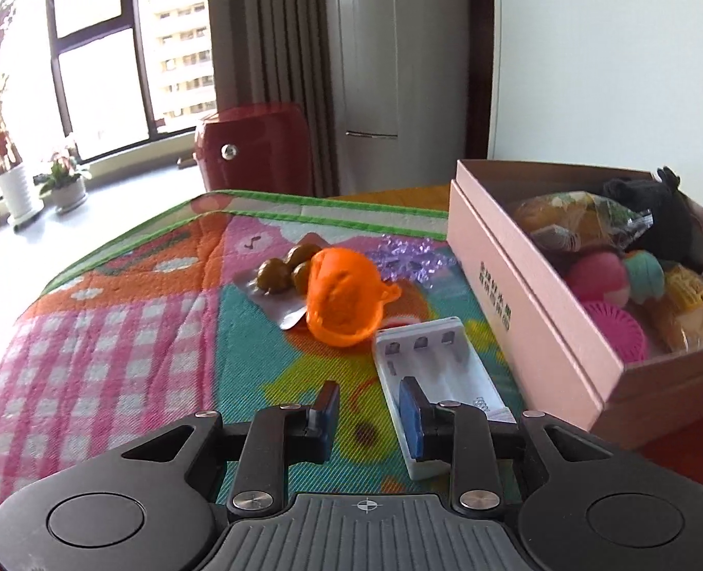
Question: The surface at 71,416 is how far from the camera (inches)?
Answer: ~6.3 inches

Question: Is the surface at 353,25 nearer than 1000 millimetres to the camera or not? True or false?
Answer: true

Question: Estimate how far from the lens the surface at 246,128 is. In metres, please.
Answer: ~0.687 metres

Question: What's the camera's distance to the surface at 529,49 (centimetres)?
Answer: ~45.8 centimetres

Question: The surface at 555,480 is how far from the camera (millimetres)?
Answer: ~60 millimetres

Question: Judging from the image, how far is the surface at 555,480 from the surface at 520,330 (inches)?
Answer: ~4.5 inches

